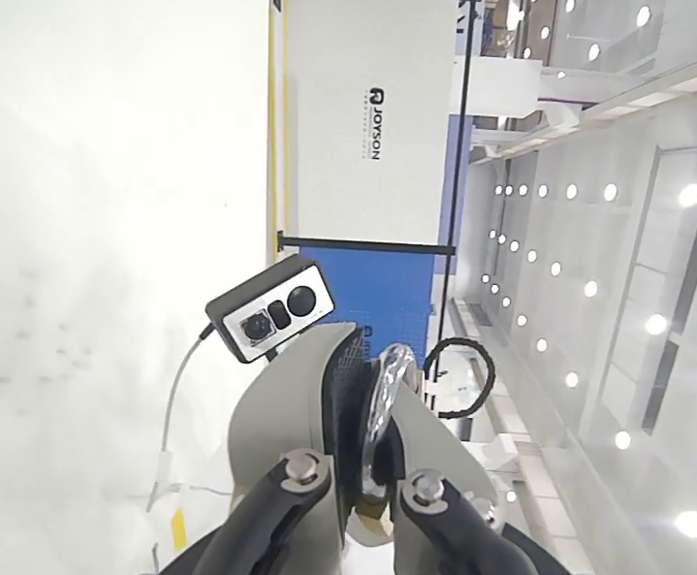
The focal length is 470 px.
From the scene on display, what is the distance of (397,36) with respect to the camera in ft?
9.267

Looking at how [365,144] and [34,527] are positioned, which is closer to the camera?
[34,527]

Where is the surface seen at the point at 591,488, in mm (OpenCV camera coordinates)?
(5090, 4112, 8793)

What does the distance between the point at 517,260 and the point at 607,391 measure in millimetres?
4575

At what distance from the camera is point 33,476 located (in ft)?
0.790

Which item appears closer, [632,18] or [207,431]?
[207,431]

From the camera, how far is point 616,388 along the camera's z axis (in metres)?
9.156

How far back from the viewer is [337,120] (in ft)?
9.814

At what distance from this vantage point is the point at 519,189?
41.645 ft

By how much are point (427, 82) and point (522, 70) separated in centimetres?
926.1

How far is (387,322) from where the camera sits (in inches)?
127.78

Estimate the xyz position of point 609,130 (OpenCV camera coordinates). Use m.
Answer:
(5.879, -3.543, 10.771)

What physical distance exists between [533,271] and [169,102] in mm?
12836

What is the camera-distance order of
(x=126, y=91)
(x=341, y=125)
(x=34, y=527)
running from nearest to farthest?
(x=34, y=527), (x=126, y=91), (x=341, y=125)

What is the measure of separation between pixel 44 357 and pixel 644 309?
10721 mm

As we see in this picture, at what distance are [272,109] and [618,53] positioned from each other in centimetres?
1010.9

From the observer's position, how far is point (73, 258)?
0.275 m

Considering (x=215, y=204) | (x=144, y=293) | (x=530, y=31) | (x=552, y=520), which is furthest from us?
(x=530, y=31)

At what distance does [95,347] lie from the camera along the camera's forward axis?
11.59 inches

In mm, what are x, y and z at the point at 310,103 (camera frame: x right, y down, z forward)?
(-221, -1081, 2996)

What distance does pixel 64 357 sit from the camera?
0.267 m

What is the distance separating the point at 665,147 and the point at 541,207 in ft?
11.551

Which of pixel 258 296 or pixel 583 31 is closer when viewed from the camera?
pixel 258 296
